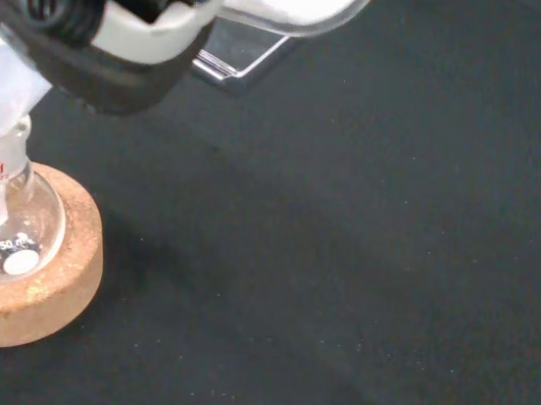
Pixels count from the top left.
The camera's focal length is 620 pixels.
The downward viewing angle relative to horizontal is 49°.
